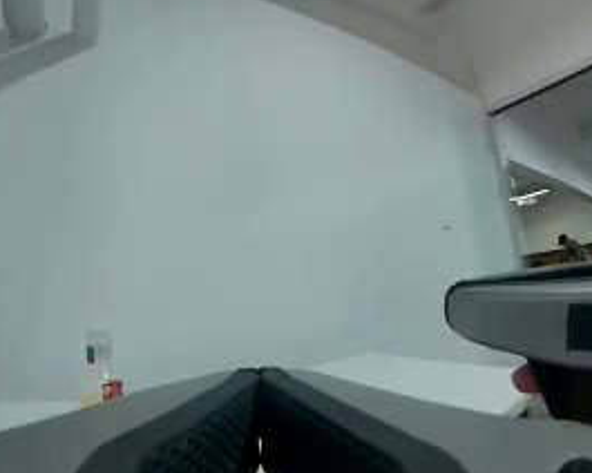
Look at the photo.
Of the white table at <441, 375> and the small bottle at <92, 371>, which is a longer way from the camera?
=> The white table is more distant.
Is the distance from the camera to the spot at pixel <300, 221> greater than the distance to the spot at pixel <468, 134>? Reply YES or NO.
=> NO
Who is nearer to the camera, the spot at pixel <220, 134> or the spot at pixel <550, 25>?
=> The spot at pixel <220, 134> is closer.
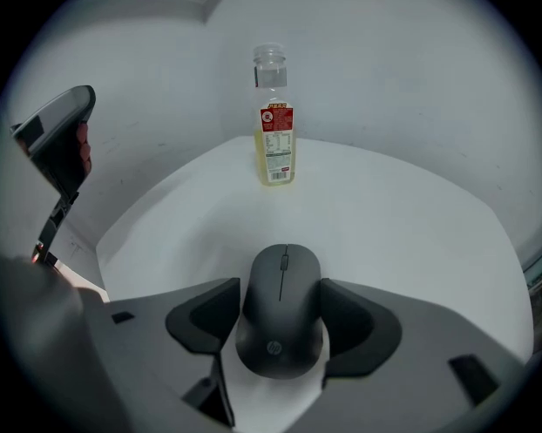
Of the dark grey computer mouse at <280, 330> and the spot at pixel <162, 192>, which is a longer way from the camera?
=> The spot at pixel <162, 192> is more distant.
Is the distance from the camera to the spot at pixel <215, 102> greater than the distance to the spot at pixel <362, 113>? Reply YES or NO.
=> YES
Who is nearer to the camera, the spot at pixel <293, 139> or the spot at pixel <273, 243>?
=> The spot at pixel <273, 243> is closer.
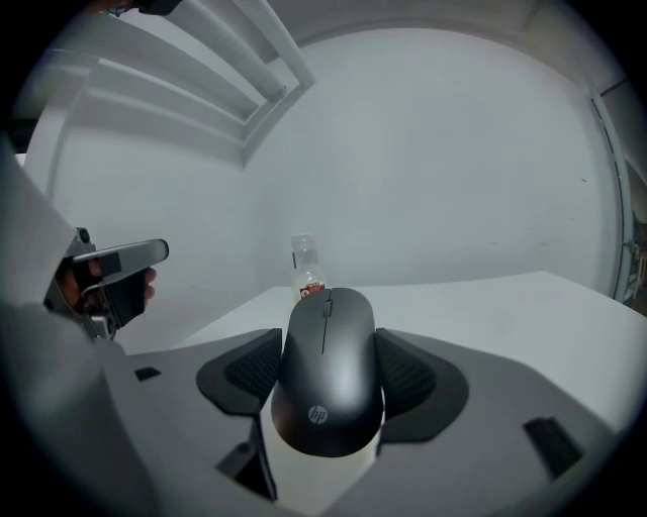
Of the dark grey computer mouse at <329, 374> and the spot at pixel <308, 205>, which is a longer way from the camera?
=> The spot at pixel <308, 205> is more distant.
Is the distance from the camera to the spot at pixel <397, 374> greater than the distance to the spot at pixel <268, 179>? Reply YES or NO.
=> NO
